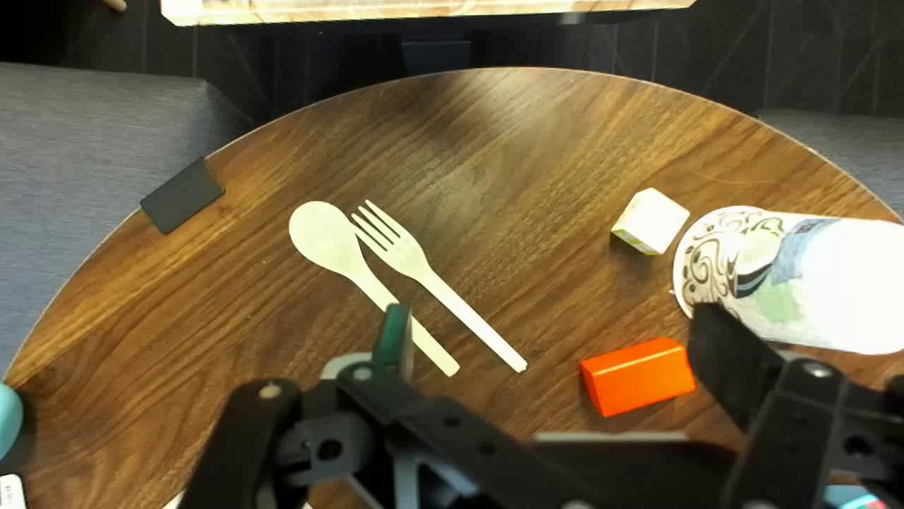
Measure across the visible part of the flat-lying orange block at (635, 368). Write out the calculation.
Actual size ≈ 3.6 cm
Edges: (629, 347), (646, 404)
Size in the image = sqrt((646 - 629)^2 + (404 - 347)^2) = 59 px
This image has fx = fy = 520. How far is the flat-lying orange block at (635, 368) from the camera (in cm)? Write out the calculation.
Depth = focal length * actual size / size in the image = 520 * 3.6 / 59 = 31.7 cm
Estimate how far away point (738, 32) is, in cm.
115.9
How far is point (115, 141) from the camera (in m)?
0.791
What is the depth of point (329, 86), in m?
1.108
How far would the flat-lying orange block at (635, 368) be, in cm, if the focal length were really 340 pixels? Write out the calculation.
Depth = focal length * actual size / size in the image = 340 * 3.6 / 59 = 20.7 cm
